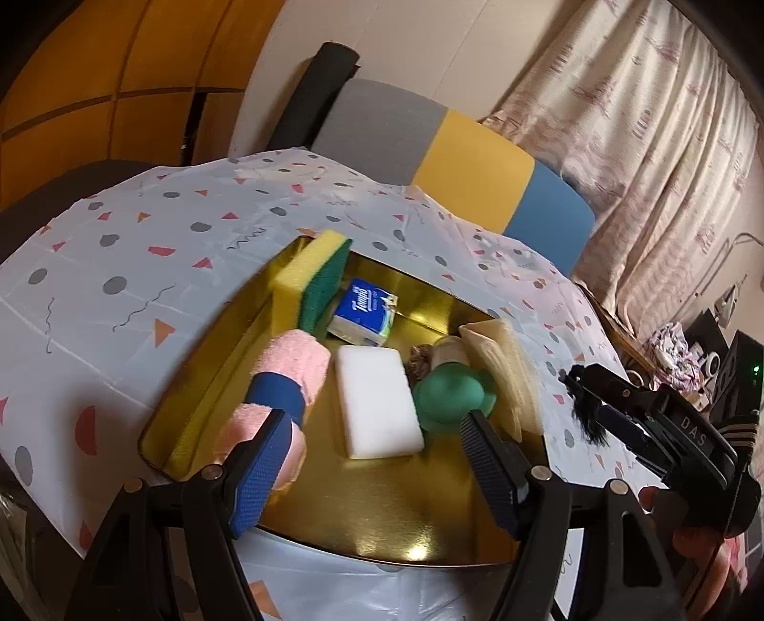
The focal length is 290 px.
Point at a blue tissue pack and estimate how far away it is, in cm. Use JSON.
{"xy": [365, 313], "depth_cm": 26.9}
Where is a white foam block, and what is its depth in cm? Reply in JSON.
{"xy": [377, 402], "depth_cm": 22.0}
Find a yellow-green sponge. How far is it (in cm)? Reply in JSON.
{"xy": [310, 281], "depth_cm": 21.6}
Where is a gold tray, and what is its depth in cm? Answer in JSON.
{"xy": [382, 516], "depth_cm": 17.7}
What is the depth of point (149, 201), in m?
0.323
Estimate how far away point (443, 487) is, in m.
0.211
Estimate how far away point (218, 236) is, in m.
0.325
